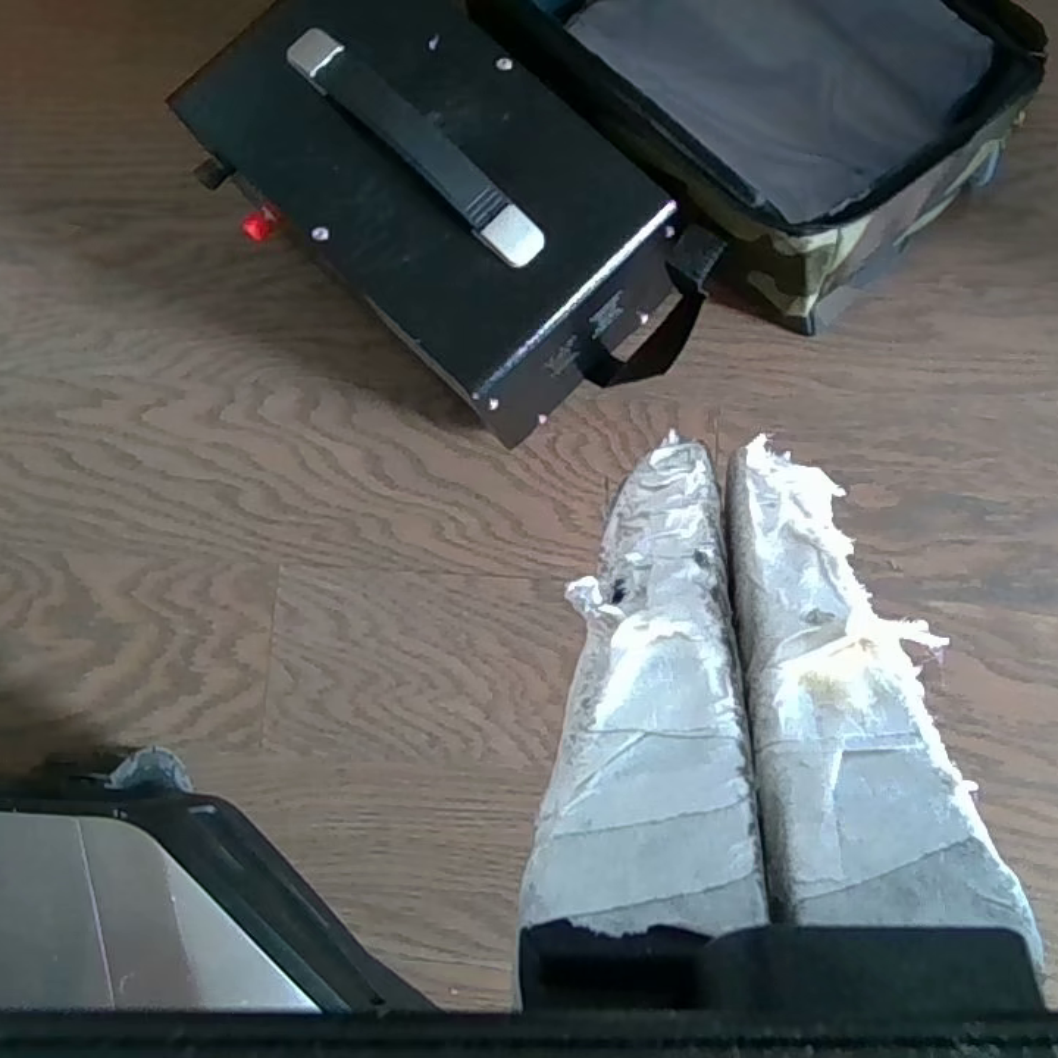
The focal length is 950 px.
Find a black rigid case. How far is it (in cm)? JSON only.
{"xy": [512, 328], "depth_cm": 54.3}
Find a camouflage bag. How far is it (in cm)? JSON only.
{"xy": [800, 266], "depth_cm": 57.3}
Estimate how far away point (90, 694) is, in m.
0.657
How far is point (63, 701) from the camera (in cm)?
65.7
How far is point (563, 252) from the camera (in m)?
0.550
